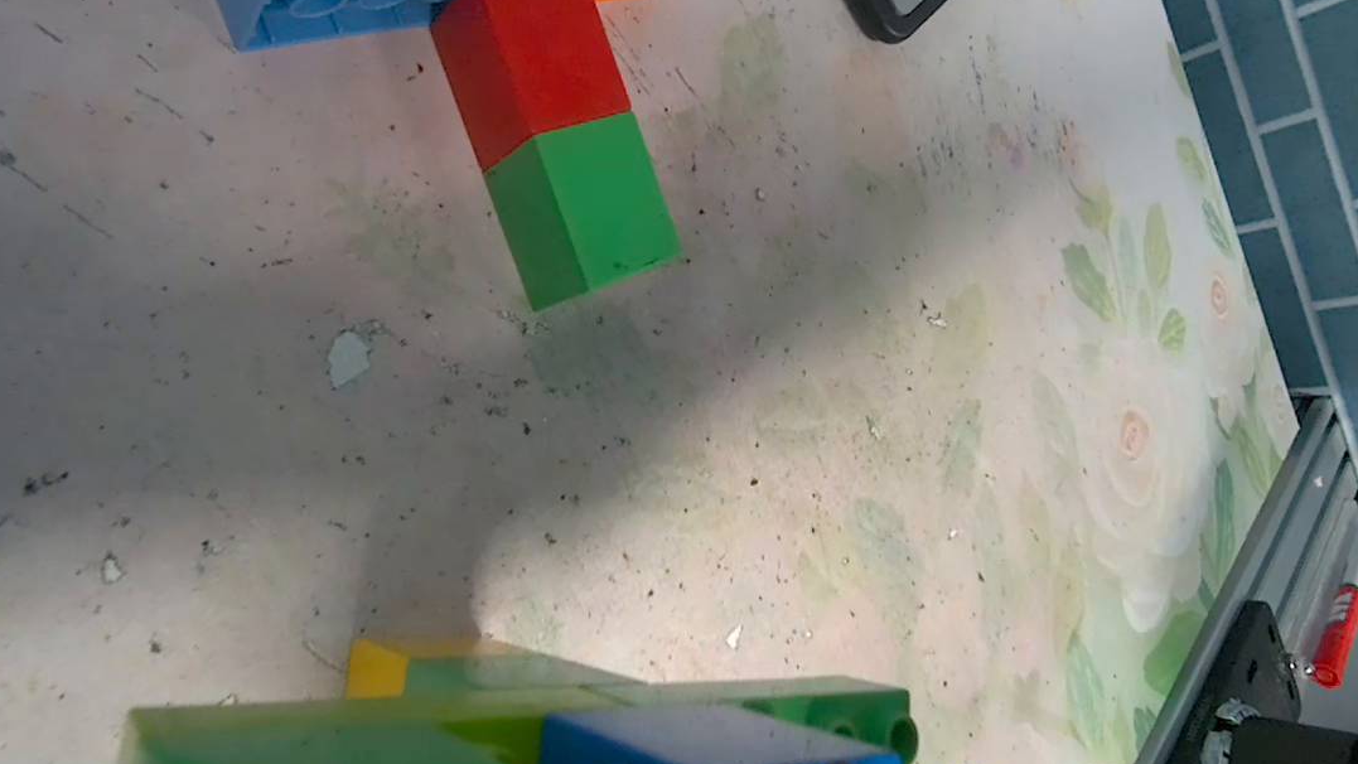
The camera sees the lime brick seen at (x=590, y=232) at a depth of 21.0cm.
Measured across, the lime brick seen at (x=590, y=232) comes to 4.3cm.
